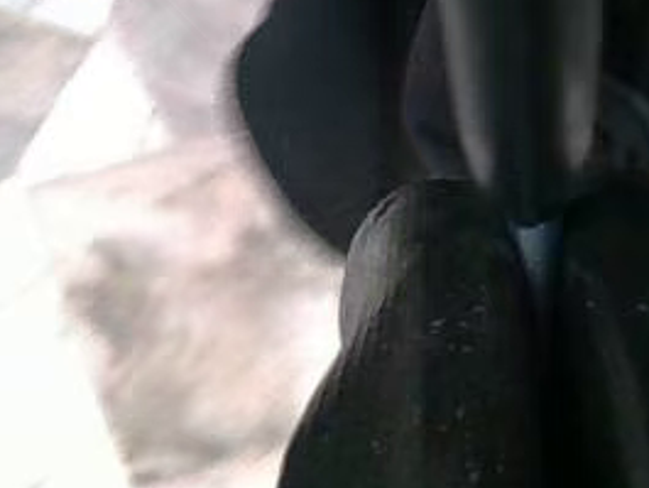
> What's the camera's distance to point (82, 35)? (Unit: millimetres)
Around 1009 mm.
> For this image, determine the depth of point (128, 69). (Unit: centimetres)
About 98.1 cm.
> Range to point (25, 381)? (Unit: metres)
0.952 m from the camera.
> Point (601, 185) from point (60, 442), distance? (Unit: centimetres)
Just about 90.1 cm.
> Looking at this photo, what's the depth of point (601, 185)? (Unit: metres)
0.080 m or so.
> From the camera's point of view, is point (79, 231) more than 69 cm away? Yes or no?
Yes
